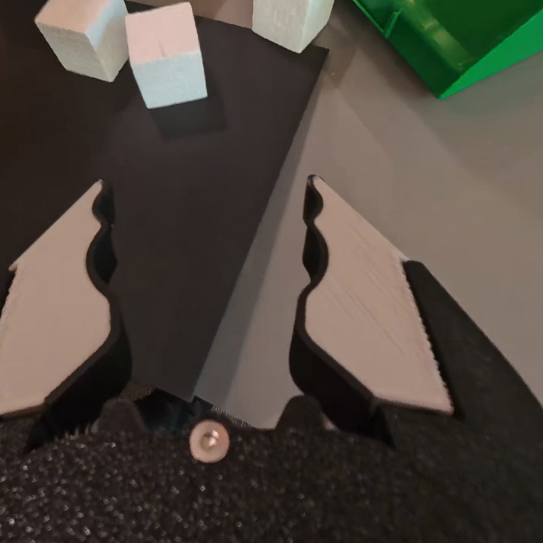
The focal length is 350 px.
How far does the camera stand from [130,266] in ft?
0.765

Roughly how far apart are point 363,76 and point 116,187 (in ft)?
0.716

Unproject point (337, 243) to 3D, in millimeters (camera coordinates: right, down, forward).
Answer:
(17, -9, 102)

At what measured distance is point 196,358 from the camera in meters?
0.225

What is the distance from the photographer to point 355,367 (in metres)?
0.074

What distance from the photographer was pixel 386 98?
0.927ft

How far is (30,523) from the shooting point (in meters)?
0.045

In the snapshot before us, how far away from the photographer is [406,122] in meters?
0.281

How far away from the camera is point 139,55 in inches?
8.30

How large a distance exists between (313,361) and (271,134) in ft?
0.728

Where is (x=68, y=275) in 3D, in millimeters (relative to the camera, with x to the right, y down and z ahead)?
(-49, 1, 80)

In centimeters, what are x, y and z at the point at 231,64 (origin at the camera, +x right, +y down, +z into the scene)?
(-3.3, -17.4, 27.2)

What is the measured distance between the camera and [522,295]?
0.266m

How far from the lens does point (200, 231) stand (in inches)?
9.52
